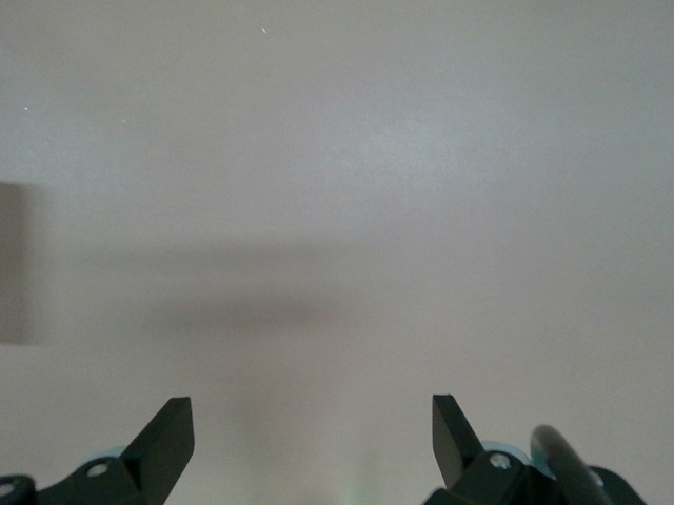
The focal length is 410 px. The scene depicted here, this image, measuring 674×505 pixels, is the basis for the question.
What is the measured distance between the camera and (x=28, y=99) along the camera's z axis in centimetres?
59.4

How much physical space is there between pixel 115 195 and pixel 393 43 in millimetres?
467

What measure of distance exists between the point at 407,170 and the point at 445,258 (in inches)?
5.70

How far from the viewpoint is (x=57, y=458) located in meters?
0.678

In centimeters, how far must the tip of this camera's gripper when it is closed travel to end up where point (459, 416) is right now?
6.0

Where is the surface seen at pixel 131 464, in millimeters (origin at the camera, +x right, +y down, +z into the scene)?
(-59, 60, 114)

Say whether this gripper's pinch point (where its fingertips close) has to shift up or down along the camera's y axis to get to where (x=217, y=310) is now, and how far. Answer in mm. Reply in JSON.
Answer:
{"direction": "down", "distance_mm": 29}

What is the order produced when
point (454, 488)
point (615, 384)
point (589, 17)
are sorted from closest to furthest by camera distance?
1. point (454, 488)
2. point (589, 17)
3. point (615, 384)

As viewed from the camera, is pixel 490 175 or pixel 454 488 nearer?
pixel 454 488

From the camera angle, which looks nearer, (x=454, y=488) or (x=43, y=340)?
(x=454, y=488)

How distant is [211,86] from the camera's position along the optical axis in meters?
0.588

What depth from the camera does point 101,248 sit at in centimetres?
62.4

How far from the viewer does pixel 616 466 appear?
0.667m

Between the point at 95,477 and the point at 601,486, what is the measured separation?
0.396 ft

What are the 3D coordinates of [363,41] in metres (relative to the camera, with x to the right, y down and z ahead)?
(0.034, -0.303, 0.576)

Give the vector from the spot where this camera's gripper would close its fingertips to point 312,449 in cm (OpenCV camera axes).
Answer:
(-3.4, 26.4, 50.6)

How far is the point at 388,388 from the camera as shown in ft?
2.139

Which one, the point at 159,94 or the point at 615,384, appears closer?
the point at 159,94

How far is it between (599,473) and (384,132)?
548mm

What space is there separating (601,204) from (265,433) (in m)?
0.636

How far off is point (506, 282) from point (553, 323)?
4.02 inches

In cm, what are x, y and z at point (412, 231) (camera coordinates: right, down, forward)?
(10.9, -3.3, 61.5)

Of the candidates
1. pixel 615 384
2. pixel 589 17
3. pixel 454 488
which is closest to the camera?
pixel 454 488

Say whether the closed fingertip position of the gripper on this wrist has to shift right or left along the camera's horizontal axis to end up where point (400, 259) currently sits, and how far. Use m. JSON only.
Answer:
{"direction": "right", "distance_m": 0.104}

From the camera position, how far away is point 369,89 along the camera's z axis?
0.586 m

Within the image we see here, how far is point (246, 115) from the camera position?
59.3cm

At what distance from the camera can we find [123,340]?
2.120 feet
